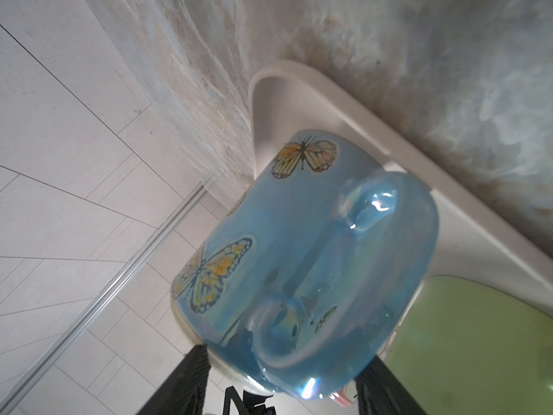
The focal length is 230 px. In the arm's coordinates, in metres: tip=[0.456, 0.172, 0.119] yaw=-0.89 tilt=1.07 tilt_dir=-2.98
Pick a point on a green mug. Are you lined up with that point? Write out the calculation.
Green mug: pixel (479, 355)
Where the gripper would land if it went straight down: (410, 178)
Gap right in the image: about 0.082 m
Gap up in the image: about -0.027 m
Image right, in the arm's axes = (cos(yaw), sin(yaw)) = (cos(-0.89), sin(-0.89)) = (0.629, -0.777)
Image up, in the arm's axes = (-sin(yaw), cos(yaw)) = (0.777, 0.629)
Move = gap right * image right + gap up * image up = 0.082 * (0.629, -0.777) + (-0.027) * (0.777, 0.629) = (0.031, -0.081) m
New position = tip + move = (0.456, 0.172) + (0.031, -0.081) = (0.487, 0.091) m
Length of the move = sqrt(0.031^2 + (-0.081)^2) = 0.087 m
Lined up (within 0.02 m)? 0.087 >= 0.02, so no
